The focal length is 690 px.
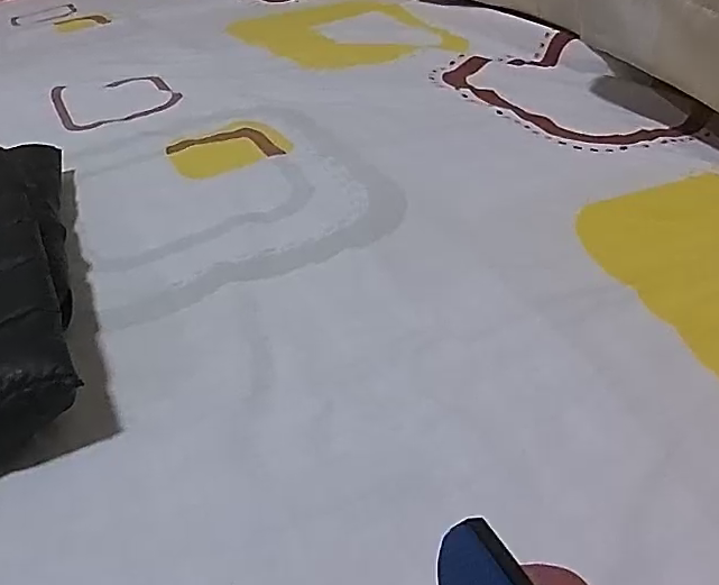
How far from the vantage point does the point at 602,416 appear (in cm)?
28.2

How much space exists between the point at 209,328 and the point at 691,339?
24.3 centimetres

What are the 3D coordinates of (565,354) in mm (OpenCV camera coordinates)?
(98, 27, 312)

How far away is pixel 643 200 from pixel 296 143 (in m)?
0.247

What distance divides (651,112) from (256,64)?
38.0 cm

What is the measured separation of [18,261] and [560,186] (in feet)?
1.092

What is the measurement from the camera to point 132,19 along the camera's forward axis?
0.871 meters

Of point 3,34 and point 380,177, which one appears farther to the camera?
point 3,34

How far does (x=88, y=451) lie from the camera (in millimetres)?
254

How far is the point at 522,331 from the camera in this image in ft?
1.066

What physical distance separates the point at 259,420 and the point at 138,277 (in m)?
0.127

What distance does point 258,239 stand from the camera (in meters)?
0.384

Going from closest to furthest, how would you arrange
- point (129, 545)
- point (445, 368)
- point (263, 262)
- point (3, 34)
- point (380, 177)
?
point (129, 545) < point (445, 368) < point (263, 262) < point (380, 177) < point (3, 34)

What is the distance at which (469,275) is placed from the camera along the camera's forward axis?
35.9 cm

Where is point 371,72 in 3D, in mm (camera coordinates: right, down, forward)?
(19, -203, 623)

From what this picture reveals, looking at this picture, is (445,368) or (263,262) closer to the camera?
(445,368)

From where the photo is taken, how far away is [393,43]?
0.705m

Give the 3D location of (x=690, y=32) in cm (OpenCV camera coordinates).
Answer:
(26.9, -19.8, 46.4)

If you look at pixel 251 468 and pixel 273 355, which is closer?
pixel 251 468

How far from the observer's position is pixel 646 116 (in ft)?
1.822

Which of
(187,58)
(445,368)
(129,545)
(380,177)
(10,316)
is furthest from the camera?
(187,58)

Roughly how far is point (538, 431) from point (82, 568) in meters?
0.184

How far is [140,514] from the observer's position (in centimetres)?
23.2
